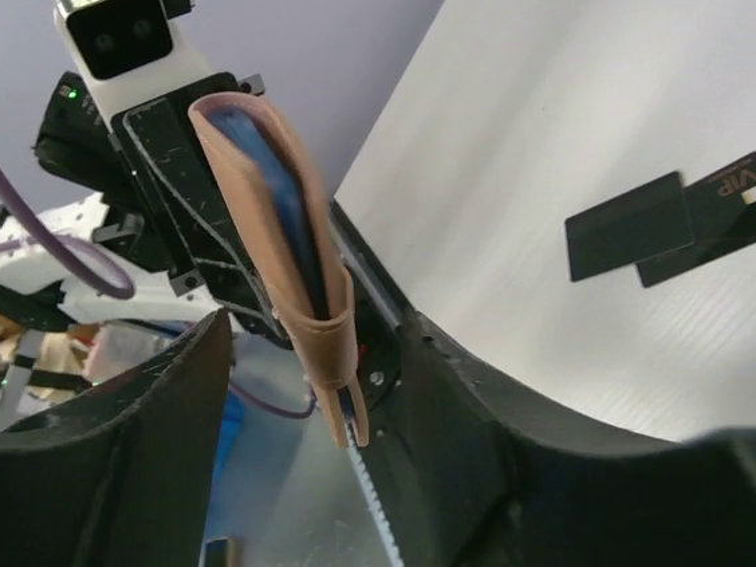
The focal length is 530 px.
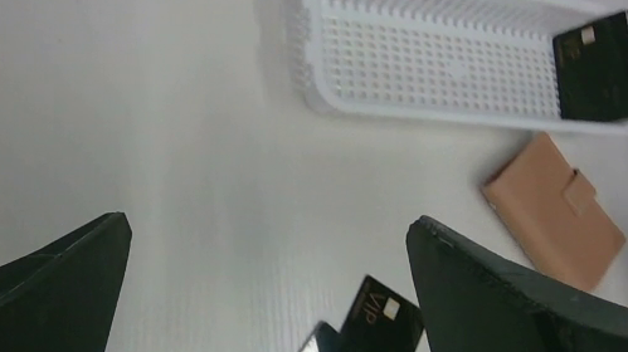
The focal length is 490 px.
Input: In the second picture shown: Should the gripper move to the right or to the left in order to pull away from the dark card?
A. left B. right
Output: A
